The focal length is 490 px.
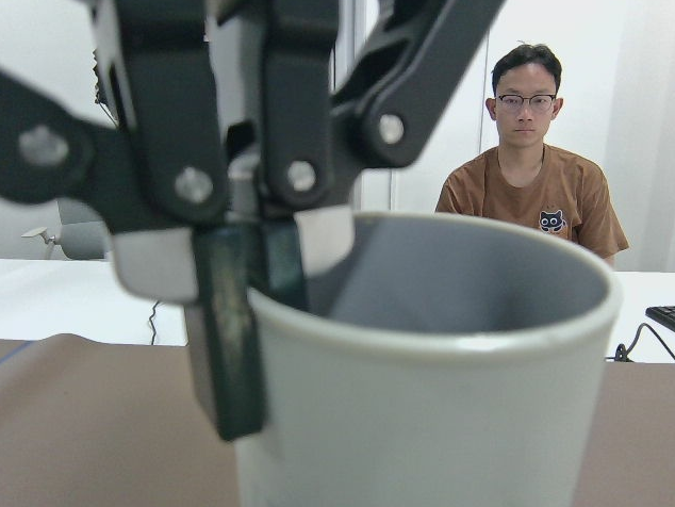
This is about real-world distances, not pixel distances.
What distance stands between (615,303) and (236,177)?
8.5cm

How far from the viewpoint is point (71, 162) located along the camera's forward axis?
0.082 m

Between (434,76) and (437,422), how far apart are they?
0.072 metres

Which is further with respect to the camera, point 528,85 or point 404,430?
point 528,85

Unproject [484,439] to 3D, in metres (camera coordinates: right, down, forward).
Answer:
(0.027, 0.034, 0.090)

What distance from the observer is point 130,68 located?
83 millimetres

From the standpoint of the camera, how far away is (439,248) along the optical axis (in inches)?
6.21

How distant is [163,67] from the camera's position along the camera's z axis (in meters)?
0.085

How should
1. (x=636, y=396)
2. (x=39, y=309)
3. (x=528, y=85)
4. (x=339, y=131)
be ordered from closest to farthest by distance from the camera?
1. (x=339, y=131)
2. (x=636, y=396)
3. (x=39, y=309)
4. (x=528, y=85)

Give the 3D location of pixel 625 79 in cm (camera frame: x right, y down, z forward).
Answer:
(132.9, -80.4, 226.0)

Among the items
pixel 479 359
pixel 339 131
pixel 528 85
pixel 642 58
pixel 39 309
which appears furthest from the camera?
pixel 642 58

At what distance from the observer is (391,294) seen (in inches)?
6.43

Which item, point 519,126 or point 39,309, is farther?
point 519,126

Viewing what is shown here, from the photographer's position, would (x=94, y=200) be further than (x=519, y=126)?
No

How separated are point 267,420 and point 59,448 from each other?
1.380 ft

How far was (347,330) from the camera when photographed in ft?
0.282

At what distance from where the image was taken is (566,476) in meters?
0.105

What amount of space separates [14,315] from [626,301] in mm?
1266

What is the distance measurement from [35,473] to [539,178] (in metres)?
1.357

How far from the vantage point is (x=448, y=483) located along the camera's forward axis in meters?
0.092

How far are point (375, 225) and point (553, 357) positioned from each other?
0.270 feet

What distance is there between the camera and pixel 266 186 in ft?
0.331

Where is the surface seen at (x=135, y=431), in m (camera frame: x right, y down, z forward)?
(-0.185, 0.164, 0.452)
